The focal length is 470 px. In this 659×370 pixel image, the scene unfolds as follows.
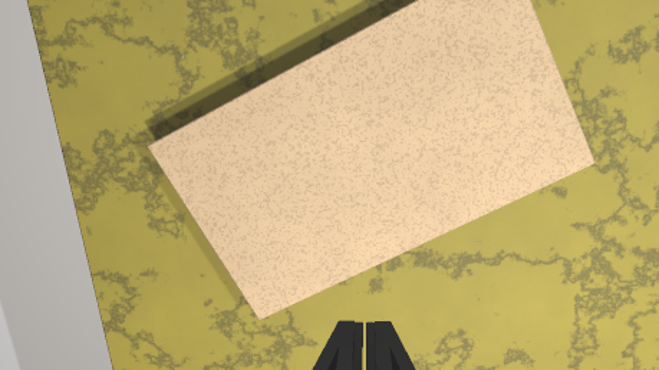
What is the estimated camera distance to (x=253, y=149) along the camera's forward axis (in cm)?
29.8

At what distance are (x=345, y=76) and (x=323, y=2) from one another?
0.052 meters

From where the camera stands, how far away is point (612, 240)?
1.052ft

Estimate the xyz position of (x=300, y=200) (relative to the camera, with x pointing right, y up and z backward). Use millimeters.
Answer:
(-18, -10, -305)

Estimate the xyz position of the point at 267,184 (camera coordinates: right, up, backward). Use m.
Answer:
(-0.039, 0.001, -0.303)

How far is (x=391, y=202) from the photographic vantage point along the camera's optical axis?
0.300 metres

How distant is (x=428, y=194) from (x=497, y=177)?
0.044 meters

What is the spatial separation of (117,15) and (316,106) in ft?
0.459

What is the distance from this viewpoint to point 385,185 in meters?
0.298

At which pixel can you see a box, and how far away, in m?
[379, 141], 0.290 m

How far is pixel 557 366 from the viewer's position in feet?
1.152

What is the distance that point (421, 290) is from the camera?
1.123ft

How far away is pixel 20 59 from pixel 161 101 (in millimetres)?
960

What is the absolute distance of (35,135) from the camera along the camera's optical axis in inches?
43.96

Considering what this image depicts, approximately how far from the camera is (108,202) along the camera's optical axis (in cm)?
34.2
